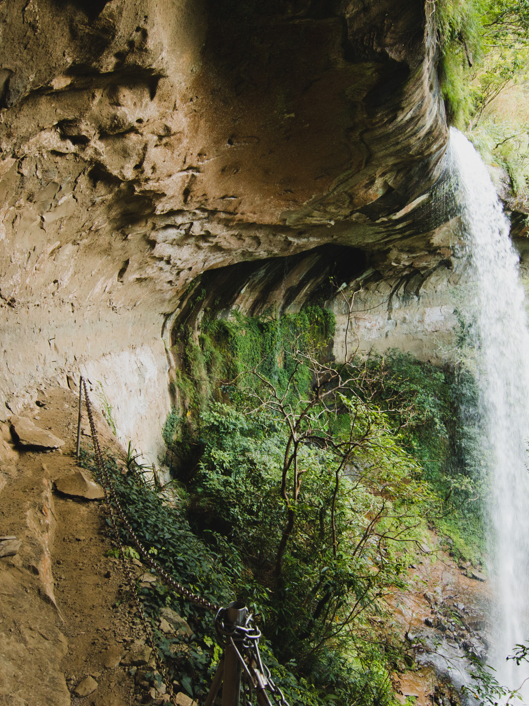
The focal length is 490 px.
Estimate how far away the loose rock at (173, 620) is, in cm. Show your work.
Opposite edges: (160, 609), (191, 635)
Actual span ≈ 27.7 cm
Span in pixels = √((191 − 160)² + (635 − 609)²) = 40 px
Distance = focal length × actual span / span in pixels = 490 × 27.7 / 40 = 339.3 cm
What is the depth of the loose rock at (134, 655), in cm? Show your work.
Opposite edges: (121, 658), (151, 658)
Actual span ≈ 17.8 cm
Span in pixels = 151 − 121 = 30 px
Distance = focal length × actual span / span in pixels = 490 × 17.8 / 30 = 290.7 cm
